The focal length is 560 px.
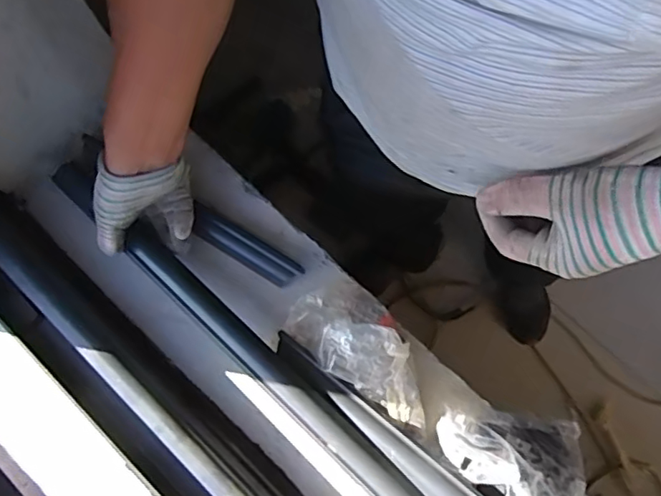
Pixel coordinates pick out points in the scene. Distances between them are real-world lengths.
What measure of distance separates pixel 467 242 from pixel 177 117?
3.310 feet

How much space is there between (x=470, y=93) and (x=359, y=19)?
93 millimetres

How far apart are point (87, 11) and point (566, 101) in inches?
18.06

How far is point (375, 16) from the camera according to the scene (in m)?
0.34

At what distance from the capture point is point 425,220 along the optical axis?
1.39 metres

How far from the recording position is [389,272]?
4.481ft

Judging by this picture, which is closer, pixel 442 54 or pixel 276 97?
pixel 442 54

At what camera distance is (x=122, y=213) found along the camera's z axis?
1.746 feet

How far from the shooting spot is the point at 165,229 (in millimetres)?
611

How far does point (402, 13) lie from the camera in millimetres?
312

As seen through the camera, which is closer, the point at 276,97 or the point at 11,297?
the point at 11,297

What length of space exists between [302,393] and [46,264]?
1.077ft

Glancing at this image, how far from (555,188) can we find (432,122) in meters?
0.10

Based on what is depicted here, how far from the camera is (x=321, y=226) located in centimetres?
143.6

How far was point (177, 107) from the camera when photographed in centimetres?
48.6

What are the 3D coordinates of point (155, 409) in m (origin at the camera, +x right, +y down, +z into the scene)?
(-0.168, 0.155, 0.541)

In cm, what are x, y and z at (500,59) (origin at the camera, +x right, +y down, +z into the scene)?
(8.9, -9.8, 29.4)

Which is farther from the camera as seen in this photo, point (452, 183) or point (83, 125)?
point (83, 125)

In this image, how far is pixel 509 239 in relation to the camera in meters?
0.42

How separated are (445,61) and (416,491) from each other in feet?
1.24

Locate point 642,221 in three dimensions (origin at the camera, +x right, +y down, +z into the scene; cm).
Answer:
(19.8, -1.7, 35.8)

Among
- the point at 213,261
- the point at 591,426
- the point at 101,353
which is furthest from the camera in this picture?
the point at 591,426

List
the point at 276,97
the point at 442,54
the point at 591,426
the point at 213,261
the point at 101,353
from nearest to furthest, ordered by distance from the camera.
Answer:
the point at 442,54 → the point at 101,353 → the point at 213,261 → the point at 591,426 → the point at 276,97
